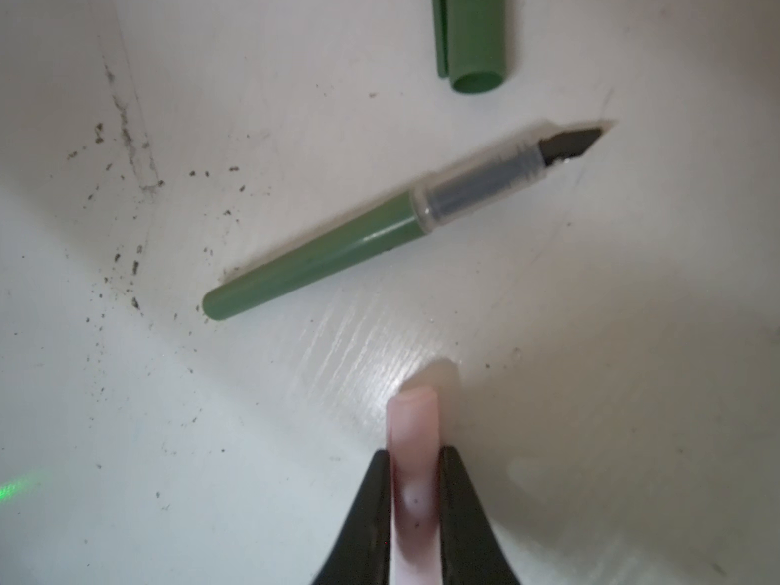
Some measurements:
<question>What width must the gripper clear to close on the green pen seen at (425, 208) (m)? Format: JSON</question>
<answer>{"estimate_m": 0.011}</answer>
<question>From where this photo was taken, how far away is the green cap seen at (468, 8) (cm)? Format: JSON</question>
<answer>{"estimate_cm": 7.2}</answer>
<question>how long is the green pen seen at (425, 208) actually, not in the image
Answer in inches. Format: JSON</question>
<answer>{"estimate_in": 4.6}</answer>
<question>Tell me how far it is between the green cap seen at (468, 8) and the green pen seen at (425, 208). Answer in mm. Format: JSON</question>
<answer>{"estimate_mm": 40}</answer>
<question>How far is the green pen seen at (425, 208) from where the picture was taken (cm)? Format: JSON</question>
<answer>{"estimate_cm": 8.0}</answer>
